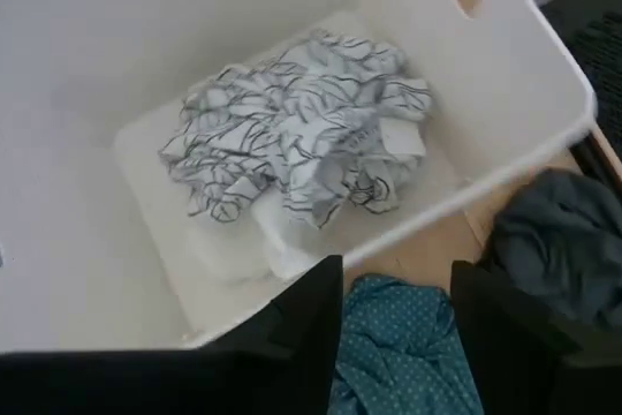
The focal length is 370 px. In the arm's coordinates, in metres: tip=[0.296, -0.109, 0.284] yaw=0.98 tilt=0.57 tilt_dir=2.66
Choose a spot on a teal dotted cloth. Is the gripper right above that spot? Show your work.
Teal dotted cloth: pixel (392, 336)
Spot straight below the gripper: (394, 285)
Offset right in the picture ≈ -0.003 m
Offset up in the picture ≈ -0.049 m
Picture right, in the arm's axes = (cos(yaw), sin(yaw)) = (cos(0.98), sin(0.98)) = (0.557, 0.830)
Picture up, in the arm's axes = (-sin(yaw), cos(yaw)) = (-0.830, 0.557)
Move = offset right × picture right + offset up × picture up = -0.003 × (0.557, 0.830) + (-0.049) × (-0.830, 0.557) = (0.039, -0.030) m
New position = tip + move = (0.296, -0.109) + (0.039, -0.030) = (0.335, -0.139) m
Length of the move = √(0.039² + (-0.030)²) = 0.049 m
Lined up (within 0.02 m)? 0.049 ≥ 0.02, so no
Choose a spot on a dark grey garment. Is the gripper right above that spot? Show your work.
Dark grey garment: pixel (570, 247)
Spot straight below the gripper: (394, 285)
Offset right in the picture ≈ 0.165 m
Offset up in the picture ≈ 0.035 m
Picture right, in the arm's axes = (cos(yaw), sin(yaw)) = (cos(0.98), sin(0.98)) = (0.557, 0.830)
Picture up, in the arm's axes = (-sin(yaw), cos(yaw)) = (-0.830, 0.557)
Move = offset right × picture right + offset up × picture up = 0.165 × (0.557, 0.830) + 0.035 × (-0.830, 0.557) = (0.063, 0.156) m
New position = tip + move = (0.296, -0.109) + (0.063, 0.156) = (0.359, 0.047) m
Length of the move = √(0.063² + 0.156²) = 0.168 m
Lined up (within 0.02 m)? 0.168 ≥ 0.02, so no
